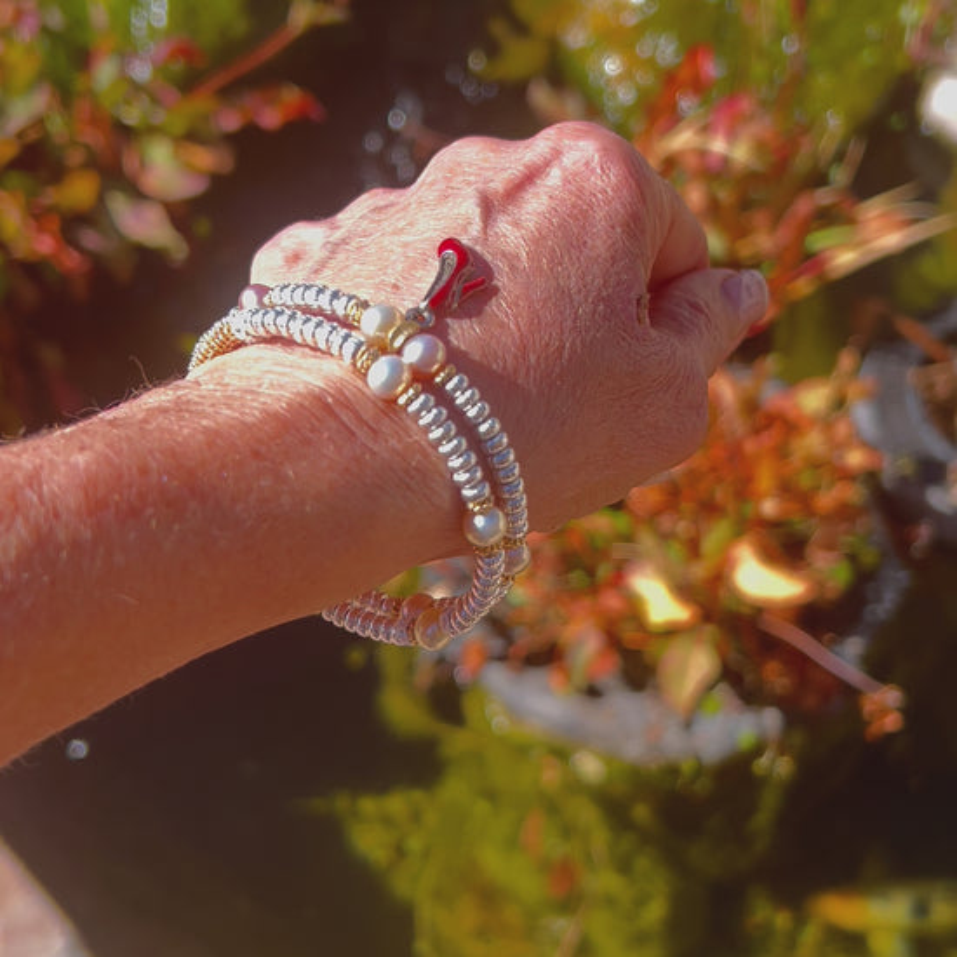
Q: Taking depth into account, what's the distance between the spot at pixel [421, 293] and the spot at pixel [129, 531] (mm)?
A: approx 134 mm
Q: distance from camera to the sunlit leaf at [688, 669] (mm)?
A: The camera is 700 mm from the sunlit leaf at [688, 669].
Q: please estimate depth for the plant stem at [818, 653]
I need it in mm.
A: Its depth is about 738 mm.
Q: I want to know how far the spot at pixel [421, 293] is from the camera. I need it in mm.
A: Roughly 505 mm from the viewpoint.
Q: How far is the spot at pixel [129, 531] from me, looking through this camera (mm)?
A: Estimated at 427 mm.
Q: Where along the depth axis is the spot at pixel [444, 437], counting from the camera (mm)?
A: I'd estimate 470 mm.
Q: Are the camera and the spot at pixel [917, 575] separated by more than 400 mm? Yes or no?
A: Yes.
